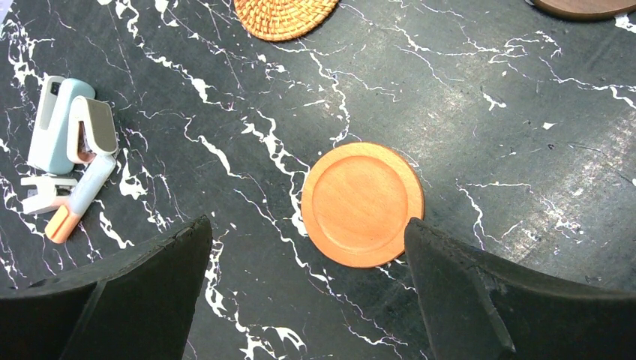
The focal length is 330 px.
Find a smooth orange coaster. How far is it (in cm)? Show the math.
Location: (363, 194)
Opposite edges: (330, 257), (391, 150)
Span in the image = √((391 − 330)² + (257 − 150)²) = 123 px
Real span ≈ 8.8 cm
Distance = focal length × real span / span in the image = 330 × 8.8 / 123 = 23.6 cm
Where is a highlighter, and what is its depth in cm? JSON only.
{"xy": [64, 220], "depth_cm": 34.1}
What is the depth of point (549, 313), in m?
0.06
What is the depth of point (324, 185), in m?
0.24
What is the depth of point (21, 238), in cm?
39.1
